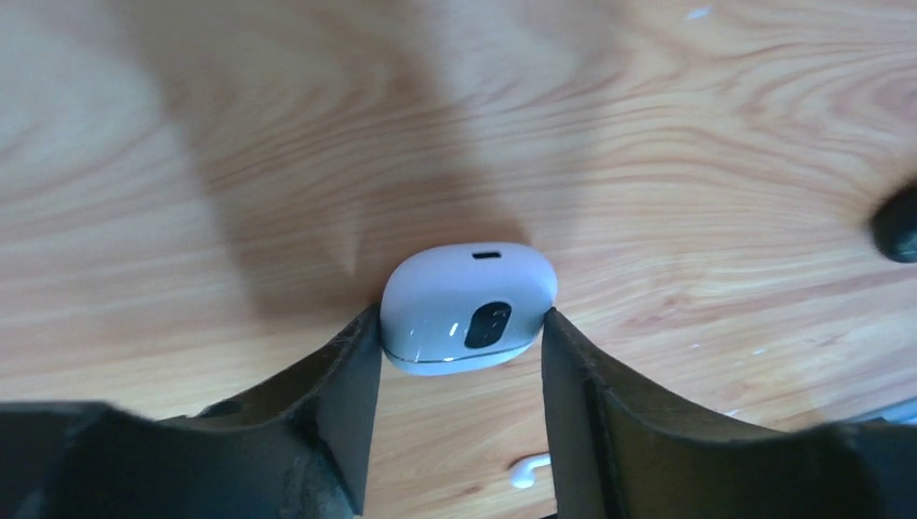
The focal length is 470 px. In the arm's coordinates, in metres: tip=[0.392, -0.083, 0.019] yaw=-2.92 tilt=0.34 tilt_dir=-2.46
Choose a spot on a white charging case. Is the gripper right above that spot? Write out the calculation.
White charging case: at (469, 294)
Spot straight below the gripper: (462, 318)
Error right in the image ≈ 0.000 m
Error up in the image ≈ 0.018 m
Image right, in the arm's axes = (cos(yaw), sin(yaw)) = (cos(-2.92), sin(-2.92)) = (-0.976, -0.220)
Image up, in the arm's axes = (-sin(yaw), cos(yaw)) = (0.220, -0.976)
Move = error right × image right + error up × image up = 0.000 × (-0.976, -0.220) + 0.018 × (0.220, -0.976) = (0.004, -0.018) m
New position = tip + move = (0.392, -0.083) + (0.004, -0.018) = (0.396, -0.101) m
Distance to move = √(0.004² + (-0.018)²) = 0.018 m
Lined up (within 0.02 m)? 0.018 < 0.02, so yes
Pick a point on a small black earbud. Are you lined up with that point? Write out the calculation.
Small black earbud: at (892, 224)
Spot straight below the gripper: (462, 318)
Error right in the image ≈ 0.196 m
Error up in the image ≈ -0.005 m (measured in the arm's xy plane; from this camera angle, the point appears above the landing spot)
Image right, in the arm's axes = (cos(yaw), sin(yaw)) = (cos(-2.92), sin(-2.92)) = (-0.976, -0.220)
Image up, in the arm's axes = (-sin(yaw), cos(yaw)) = (0.220, -0.976)
Move = error right × image right + error up × image up = 0.196 × (-0.976, -0.220) + (-0.005) × (0.220, -0.976) = (-0.192, -0.038) m
New position = tip + move = (0.392, -0.083) + (-0.192, -0.038) = (0.200, -0.121) m
Distance to move = √((-0.192)² + (-0.038)²) = 0.196 m
Lined up (within 0.02 m)? 0.196 ≥ 0.02, so no
